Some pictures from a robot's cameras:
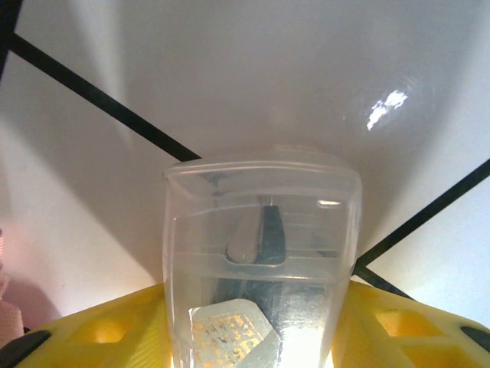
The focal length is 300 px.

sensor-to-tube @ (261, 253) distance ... 0.07m
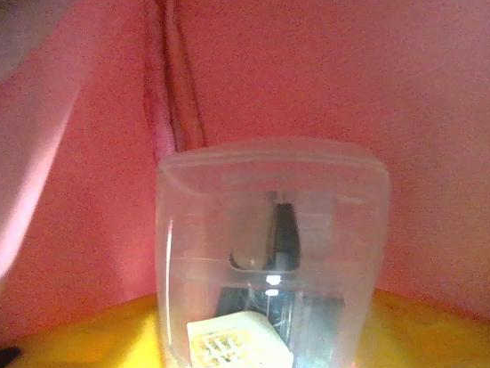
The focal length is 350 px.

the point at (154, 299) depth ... 0.08m
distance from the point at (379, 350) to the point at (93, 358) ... 0.05m
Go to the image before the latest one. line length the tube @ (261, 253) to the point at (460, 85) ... 0.06m
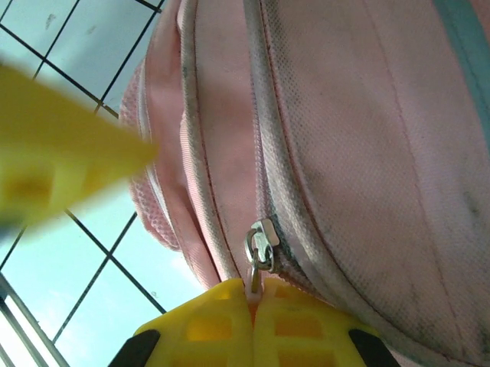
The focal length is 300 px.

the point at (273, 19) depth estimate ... 0.08m
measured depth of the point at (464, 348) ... 0.08m
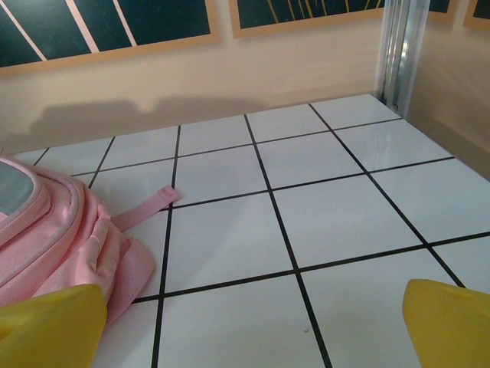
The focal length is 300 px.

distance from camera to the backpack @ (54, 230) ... 0.20m
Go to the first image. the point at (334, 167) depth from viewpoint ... 0.07m
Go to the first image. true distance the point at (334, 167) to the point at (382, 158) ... 0.01m
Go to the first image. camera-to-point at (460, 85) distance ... 0.06m
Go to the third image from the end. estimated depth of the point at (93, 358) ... 0.06m
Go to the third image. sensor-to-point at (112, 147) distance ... 0.08m
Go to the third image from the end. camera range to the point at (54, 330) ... 0.07m
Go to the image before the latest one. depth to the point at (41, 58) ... 0.32m
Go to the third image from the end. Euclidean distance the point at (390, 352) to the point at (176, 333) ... 0.05m
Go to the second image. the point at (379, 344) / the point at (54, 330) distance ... 0.07m
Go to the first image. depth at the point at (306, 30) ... 0.06m
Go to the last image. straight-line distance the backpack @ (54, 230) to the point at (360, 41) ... 0.47m
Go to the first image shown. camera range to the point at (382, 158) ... 0.07m
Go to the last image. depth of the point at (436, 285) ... 0.08m
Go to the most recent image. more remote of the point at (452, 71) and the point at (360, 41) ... The point at (360, 41)
